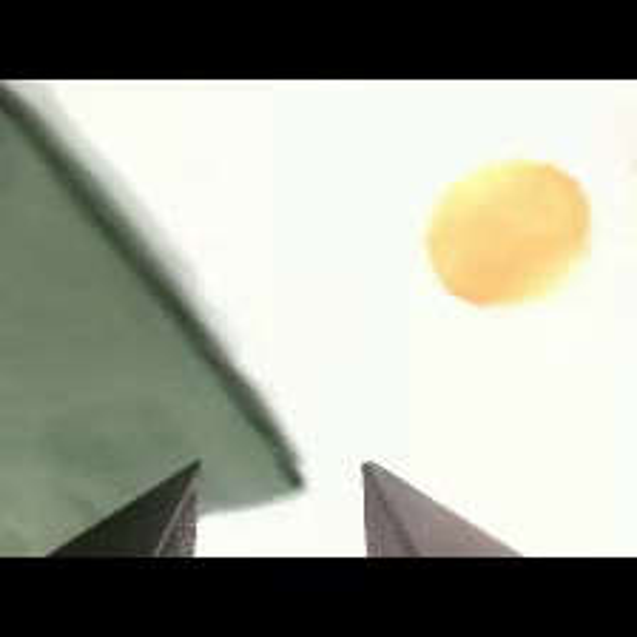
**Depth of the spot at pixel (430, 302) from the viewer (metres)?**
Maybe 0.184m.

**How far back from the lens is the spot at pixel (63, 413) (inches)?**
Roughly 11.3in from the viewpoint.

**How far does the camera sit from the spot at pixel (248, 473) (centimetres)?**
It's about 25.2cm away.

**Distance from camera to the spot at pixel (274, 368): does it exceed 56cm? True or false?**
False

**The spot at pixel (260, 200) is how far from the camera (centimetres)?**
Estimated at 19.3cm.

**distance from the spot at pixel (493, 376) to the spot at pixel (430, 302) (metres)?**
Looks like 0.028m.

